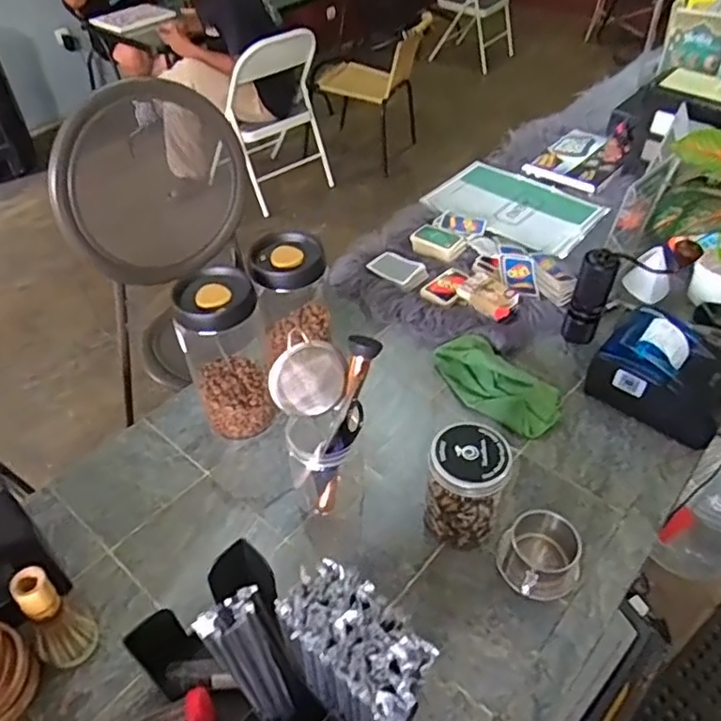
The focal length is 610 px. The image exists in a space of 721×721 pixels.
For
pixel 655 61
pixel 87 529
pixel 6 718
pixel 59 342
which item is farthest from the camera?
pixel 59 342

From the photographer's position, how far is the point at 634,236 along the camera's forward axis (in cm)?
113.9

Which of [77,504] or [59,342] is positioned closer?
[77,504]

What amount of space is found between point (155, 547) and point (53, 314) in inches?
86.90

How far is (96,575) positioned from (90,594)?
0.022m

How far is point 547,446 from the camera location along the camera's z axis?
84.5cm

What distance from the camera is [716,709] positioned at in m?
1.497

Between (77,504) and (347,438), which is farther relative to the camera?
(77,504)

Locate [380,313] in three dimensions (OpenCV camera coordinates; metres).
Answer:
(0.034, -0.080, 1.025)

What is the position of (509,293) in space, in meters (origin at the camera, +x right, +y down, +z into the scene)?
(0.248, -0.112, 1.014)

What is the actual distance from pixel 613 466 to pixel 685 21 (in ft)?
4.556

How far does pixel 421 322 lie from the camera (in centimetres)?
100.1

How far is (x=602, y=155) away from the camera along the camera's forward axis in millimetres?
1421

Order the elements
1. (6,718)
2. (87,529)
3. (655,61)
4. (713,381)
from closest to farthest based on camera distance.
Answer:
(6,718) → (87,529) → (713,381) → (655,61)

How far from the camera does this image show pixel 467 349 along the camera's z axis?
916 mm

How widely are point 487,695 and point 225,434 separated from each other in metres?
0.464

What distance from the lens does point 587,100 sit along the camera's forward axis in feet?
5.590

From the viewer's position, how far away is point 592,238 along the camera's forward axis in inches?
48.20

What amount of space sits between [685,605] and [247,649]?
1.628 metres

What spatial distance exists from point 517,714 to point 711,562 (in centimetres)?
145.3

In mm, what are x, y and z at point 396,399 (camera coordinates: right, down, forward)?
(55, 59, 929)

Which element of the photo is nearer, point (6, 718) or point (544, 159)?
point (6, 718)

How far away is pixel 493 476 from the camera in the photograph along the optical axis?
2.136 ft
